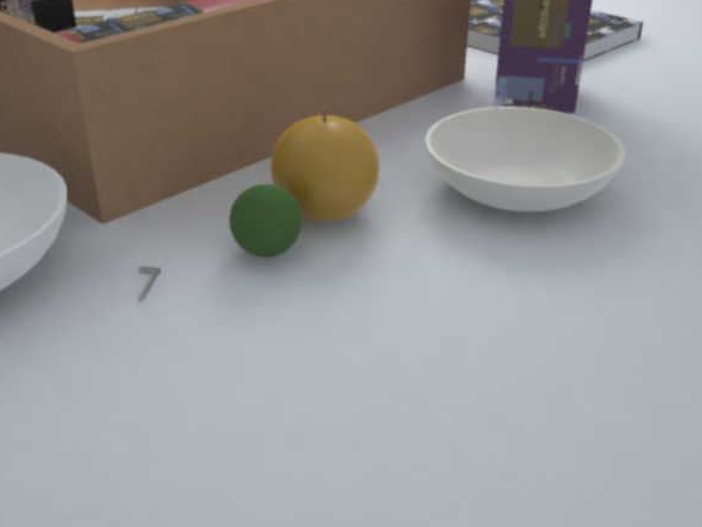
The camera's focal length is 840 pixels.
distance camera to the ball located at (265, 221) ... 50.4 centimetres.
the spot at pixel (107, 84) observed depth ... 53.0 centimetres.
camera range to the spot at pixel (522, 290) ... 50.3 centimetres.
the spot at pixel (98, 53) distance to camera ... 51.8 centimetres.
